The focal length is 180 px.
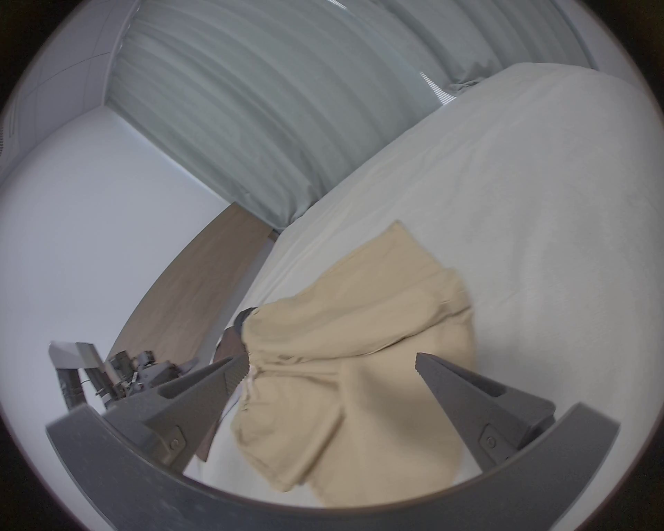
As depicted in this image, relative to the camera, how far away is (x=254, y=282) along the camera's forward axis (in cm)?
103.3

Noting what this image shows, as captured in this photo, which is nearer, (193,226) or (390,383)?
(390,383)

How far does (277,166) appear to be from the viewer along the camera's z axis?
3.504 feet

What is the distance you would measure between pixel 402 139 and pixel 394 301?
0.884 meters

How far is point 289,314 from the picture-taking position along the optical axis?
367mm

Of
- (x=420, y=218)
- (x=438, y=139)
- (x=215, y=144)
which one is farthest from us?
(x=215, y=144)

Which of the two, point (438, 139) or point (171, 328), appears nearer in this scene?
point (438, 139)

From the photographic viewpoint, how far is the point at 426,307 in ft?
0.441

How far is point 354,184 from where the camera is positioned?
73.9 cm

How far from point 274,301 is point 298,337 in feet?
1.221

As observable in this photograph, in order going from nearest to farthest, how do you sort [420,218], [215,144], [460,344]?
[460,344] < [420,218] < [215,144]

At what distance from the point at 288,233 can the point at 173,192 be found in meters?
0.964

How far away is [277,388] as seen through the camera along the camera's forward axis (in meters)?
0.270

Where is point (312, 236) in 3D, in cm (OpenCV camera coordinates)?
(-7.4, -11.4, 69.2)

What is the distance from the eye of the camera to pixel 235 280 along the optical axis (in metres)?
1.055

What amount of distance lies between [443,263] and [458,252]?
2.2 cm

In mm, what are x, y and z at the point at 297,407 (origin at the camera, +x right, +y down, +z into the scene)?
(-50, 206, 218)

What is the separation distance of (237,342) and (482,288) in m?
0.590

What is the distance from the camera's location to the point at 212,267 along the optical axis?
0.987 m

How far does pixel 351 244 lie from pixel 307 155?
896 mm

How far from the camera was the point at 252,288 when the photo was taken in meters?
0.949

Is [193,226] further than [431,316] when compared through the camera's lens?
Yes

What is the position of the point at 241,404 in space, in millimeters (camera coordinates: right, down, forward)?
(-195, 300, 301)
